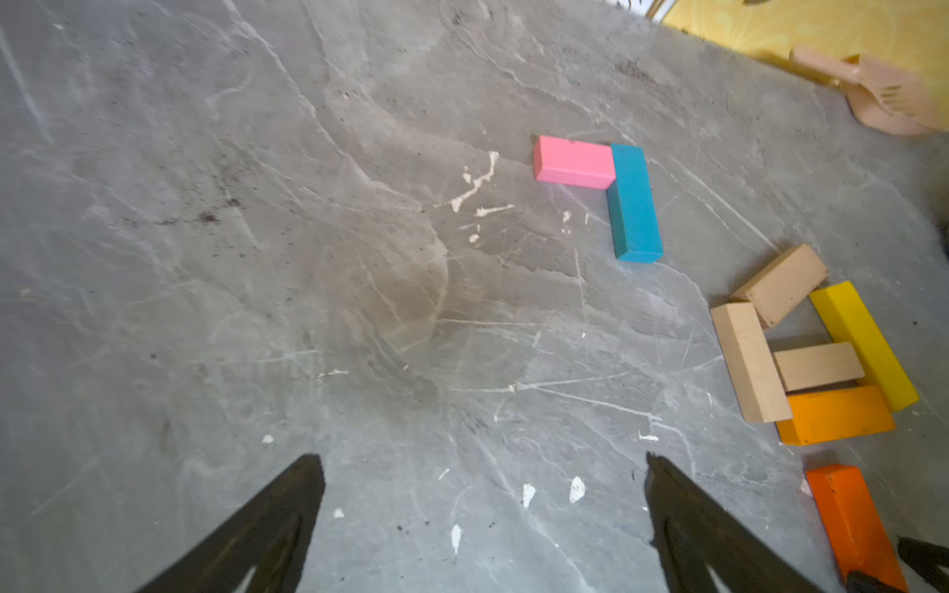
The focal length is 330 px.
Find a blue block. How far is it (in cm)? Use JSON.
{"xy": [634, 203], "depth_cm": 24.8}
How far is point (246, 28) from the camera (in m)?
0.241
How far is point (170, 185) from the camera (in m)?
0.196
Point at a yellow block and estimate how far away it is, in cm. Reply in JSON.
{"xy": [862, 344], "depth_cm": 25.0}
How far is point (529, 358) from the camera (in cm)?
20.8
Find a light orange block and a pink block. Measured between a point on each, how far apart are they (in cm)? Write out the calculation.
Light orange block: at (835, 413), depth ≈ 22.6 cm
Pink block: at (573, 162), depth ≈ 24.8 cm
Difference in the image plane ≈ 24.2 cm
Depth difference = 24.8 − 22.6 = 2.2 cm
Straight-line distance = √(difference in the image plane² + depth difference²) = √(24.2² + 2.2²) = 24.3 cm
